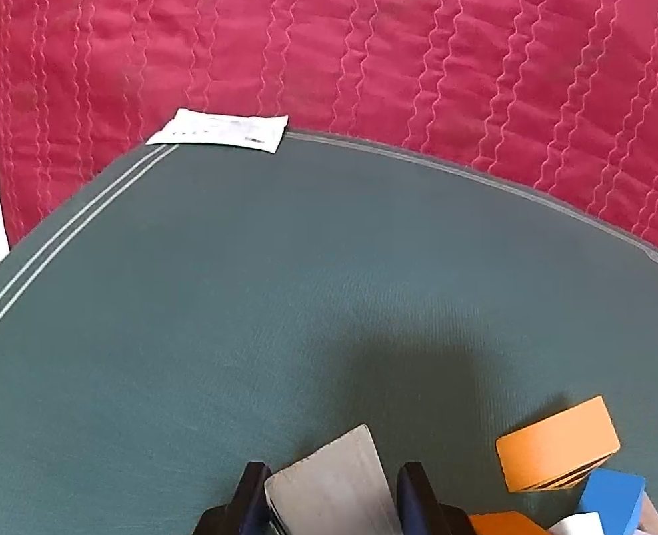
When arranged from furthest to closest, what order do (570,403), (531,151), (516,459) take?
(531,151) > (570,403) > (516,459)

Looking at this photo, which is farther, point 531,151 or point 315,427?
point 531,151

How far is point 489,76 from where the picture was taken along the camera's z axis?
47.3cm

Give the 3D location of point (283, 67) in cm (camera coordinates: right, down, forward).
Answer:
(-5.9, -26.6, 49.3)

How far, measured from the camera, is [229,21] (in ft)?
1.520

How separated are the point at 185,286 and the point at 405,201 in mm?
221

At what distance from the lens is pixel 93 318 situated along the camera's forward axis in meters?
0.201

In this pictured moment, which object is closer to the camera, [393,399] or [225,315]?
[393,399]

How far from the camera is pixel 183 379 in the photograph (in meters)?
0.179

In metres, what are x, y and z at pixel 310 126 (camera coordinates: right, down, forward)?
(-0.025, -0.190, 0.529)

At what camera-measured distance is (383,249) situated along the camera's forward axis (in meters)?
0.297

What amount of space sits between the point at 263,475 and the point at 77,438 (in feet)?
0.336

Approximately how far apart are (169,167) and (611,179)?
58.8cm

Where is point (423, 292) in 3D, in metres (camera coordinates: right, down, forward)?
(0.062, 0.015, 0.264)

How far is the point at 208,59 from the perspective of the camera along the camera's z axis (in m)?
0.490

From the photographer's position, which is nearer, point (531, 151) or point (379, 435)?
point (379, 435)

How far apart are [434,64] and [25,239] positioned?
48.1cm

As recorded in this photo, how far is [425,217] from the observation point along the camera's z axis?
0.355m

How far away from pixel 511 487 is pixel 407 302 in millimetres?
129

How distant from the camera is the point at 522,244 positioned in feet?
1.173

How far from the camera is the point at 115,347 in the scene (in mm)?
188

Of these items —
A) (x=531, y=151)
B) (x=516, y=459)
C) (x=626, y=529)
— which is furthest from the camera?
(x=531, y=151)

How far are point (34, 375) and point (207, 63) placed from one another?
0.465 meters
